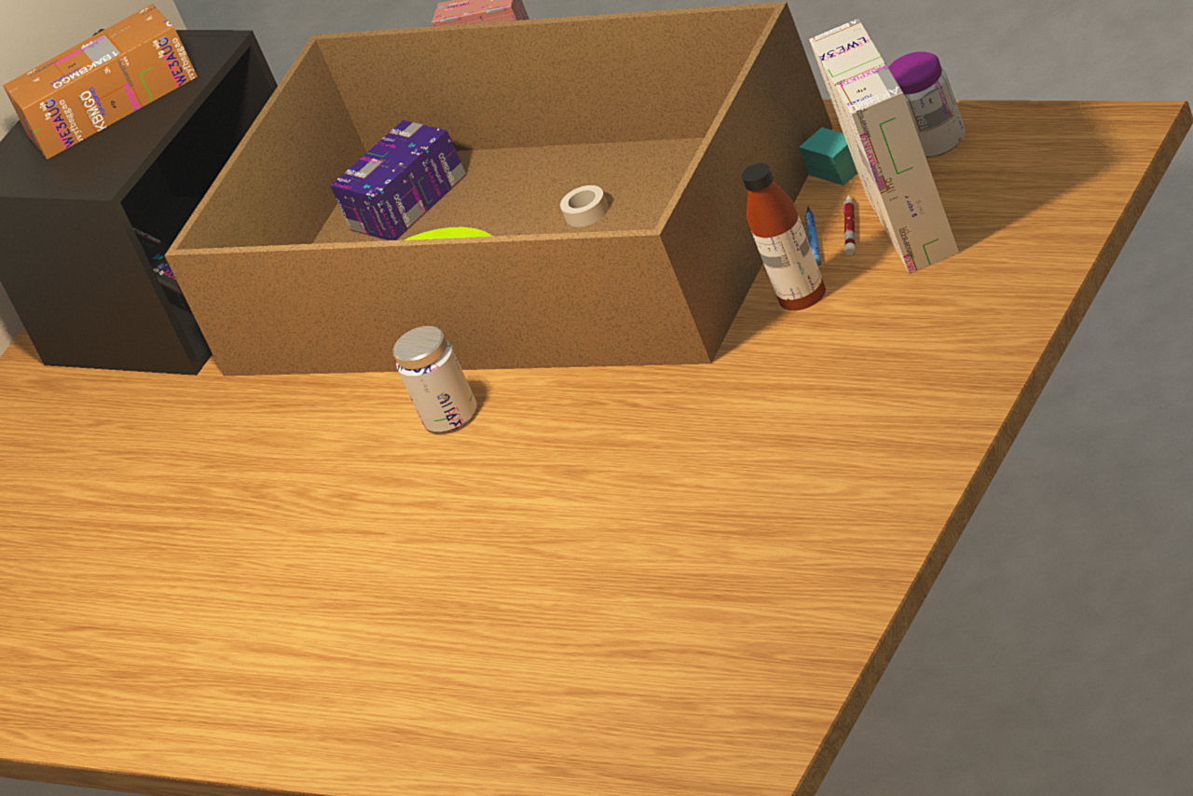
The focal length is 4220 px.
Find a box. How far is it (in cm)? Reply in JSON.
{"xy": [100, 81], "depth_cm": 461.3}
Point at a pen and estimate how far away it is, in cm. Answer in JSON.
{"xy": [849, 226], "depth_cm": 443.8}
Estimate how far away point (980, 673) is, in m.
4.79
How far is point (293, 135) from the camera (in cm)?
474.9
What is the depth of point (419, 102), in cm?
480.2
